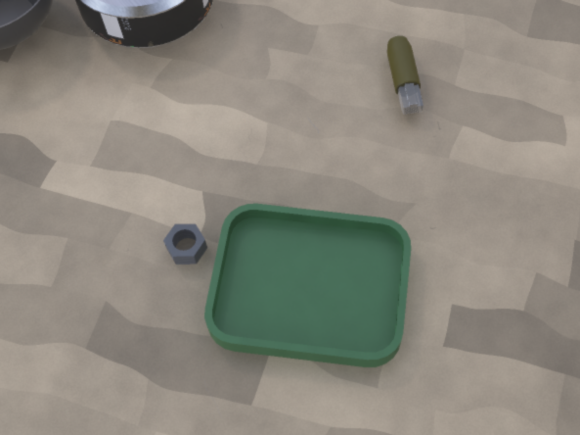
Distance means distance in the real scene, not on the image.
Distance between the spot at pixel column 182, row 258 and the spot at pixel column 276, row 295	0.05 metres
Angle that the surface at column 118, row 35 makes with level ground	90°
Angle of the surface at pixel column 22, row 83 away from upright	90°
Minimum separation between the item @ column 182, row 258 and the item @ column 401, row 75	0.14 metres
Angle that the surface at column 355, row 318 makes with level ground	0°
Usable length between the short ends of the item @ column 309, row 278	0.09 metres
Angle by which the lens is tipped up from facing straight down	29°
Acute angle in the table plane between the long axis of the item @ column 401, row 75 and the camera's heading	2°
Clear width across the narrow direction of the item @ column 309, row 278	0.07 metres
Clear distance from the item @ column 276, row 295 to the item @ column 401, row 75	0.07 metres
